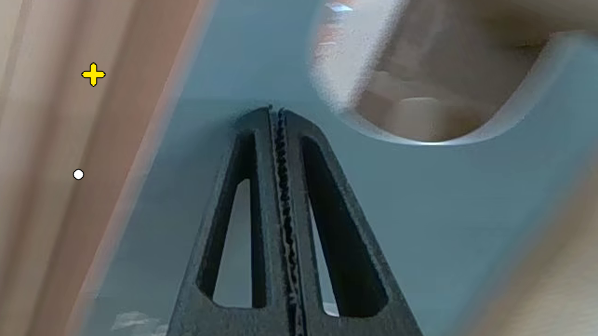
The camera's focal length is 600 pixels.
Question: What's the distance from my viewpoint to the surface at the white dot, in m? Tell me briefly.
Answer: Approximately 0.576 meters.

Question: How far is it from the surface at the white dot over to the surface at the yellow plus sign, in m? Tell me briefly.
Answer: Close to 0.114 meters.

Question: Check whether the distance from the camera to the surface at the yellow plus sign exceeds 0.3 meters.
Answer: yes

